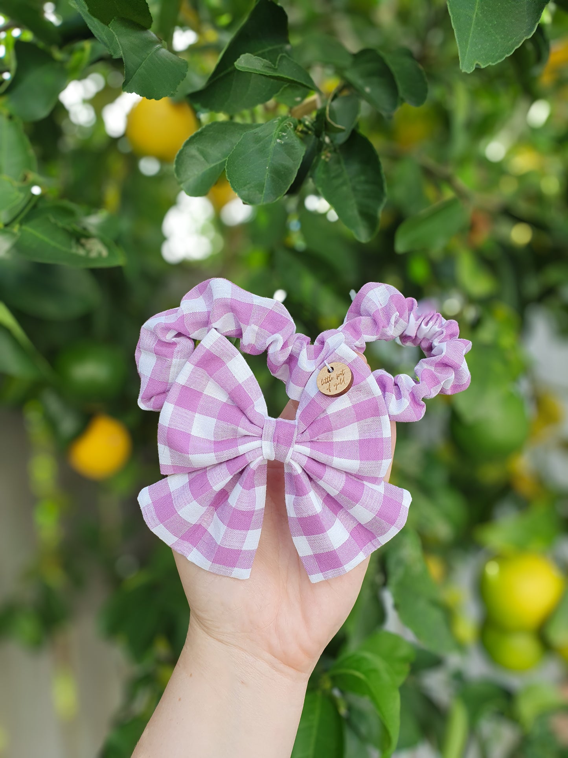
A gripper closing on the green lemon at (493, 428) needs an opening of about 0.060 meters.
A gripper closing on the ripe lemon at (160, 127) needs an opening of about 0.052 meters.
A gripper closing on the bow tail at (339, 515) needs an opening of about 0.048 meters.
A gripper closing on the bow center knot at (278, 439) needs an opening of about 0.015 meters.
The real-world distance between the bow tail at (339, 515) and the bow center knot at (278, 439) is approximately 0.046 meters.
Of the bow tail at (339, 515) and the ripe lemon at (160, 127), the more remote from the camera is the ripe lemon.
